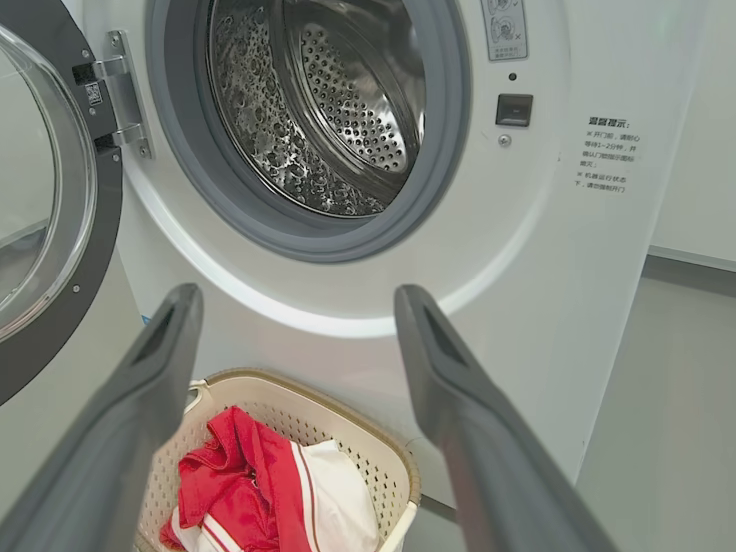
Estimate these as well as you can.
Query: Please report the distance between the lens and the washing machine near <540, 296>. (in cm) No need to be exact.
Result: 40
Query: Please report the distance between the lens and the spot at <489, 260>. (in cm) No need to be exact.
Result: 42
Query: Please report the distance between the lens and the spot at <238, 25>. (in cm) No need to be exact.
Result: 46
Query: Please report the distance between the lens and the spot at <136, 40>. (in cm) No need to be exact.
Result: 47
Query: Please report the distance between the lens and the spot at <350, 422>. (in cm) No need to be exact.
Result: 54
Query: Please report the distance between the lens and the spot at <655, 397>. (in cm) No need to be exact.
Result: 76
